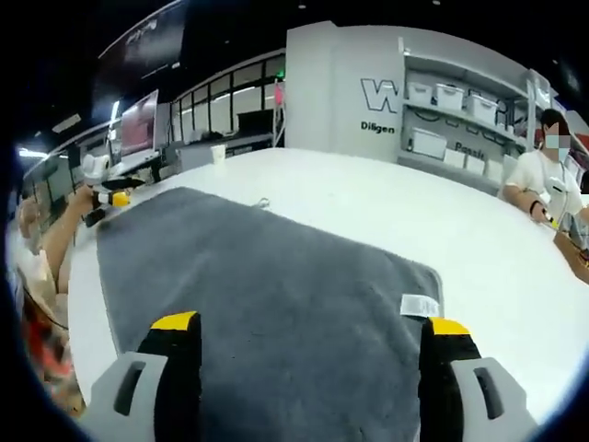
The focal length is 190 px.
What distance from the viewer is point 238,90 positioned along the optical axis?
332.0 cm

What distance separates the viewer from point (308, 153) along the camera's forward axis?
0.96 metres

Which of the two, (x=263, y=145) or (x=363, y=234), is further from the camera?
(x=263, y=145)

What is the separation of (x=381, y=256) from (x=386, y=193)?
0.927 ft

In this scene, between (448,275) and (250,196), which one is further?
(250,196)

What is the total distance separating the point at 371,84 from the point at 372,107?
0.33 m

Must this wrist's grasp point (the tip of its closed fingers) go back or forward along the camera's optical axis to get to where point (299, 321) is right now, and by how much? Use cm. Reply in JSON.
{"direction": "forward", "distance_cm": 4.4}

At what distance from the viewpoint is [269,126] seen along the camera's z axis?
2.78 metres

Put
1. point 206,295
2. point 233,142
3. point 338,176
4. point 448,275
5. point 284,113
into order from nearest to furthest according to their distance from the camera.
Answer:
point 206,295
point 448,275
point 338,176
point 233,142
point 284,113

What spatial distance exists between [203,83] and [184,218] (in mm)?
5582

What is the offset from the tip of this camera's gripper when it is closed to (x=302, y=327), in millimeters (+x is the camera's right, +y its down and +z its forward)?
(-14, 36, 38)

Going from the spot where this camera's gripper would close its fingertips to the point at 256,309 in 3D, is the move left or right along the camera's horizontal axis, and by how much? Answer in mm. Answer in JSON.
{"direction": "left", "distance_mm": 60}

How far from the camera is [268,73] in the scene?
9.312ft

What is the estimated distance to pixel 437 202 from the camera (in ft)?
1.49

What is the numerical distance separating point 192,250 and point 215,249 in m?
0.04

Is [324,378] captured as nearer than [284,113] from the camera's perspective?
Yes

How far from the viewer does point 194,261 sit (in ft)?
0.78

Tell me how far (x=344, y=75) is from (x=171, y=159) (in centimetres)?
421.6

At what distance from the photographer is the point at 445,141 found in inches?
58.87

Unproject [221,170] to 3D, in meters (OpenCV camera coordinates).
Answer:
(-0.326, -0.230, 0.690)

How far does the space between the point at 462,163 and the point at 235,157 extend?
210.5cm

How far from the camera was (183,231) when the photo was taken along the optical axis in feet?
0.99

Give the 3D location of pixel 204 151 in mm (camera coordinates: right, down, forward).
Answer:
(-1242, -972, 2055)

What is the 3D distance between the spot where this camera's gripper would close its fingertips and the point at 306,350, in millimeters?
53

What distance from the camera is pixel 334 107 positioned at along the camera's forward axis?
2233 millimetres

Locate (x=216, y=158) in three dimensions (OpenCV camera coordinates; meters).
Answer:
(-0.407, -0.328, 0.795)

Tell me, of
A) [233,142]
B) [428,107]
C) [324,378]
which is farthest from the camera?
[233,142]
